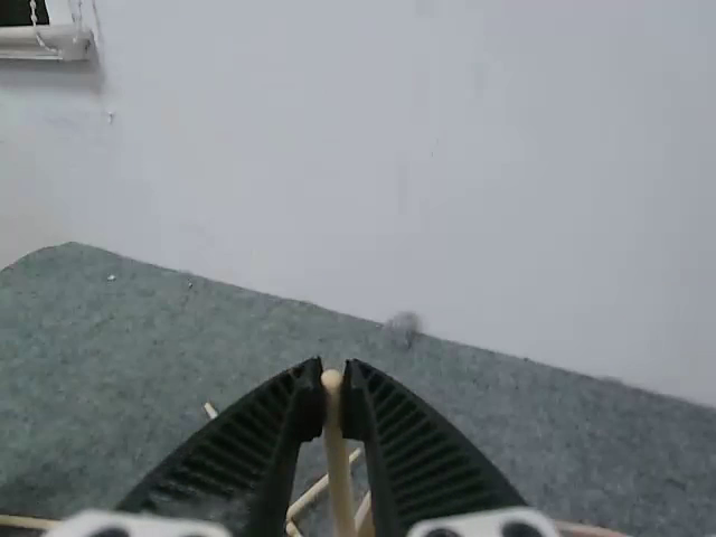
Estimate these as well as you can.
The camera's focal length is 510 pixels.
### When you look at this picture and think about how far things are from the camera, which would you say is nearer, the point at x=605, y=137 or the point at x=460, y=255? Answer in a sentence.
The point at x=605, y=137 sits closer.

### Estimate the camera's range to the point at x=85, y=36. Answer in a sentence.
It's about 49.2 cm away.

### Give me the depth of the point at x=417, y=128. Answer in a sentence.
It's about 42.0 cm away.

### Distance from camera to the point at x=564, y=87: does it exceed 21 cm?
Yes.

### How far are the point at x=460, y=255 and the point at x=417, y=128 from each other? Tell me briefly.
Looks like 12.0 cm.

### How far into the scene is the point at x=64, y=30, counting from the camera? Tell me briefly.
Around 49.0 cm.

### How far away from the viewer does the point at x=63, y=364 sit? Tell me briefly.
Approximately 46.7 cm.

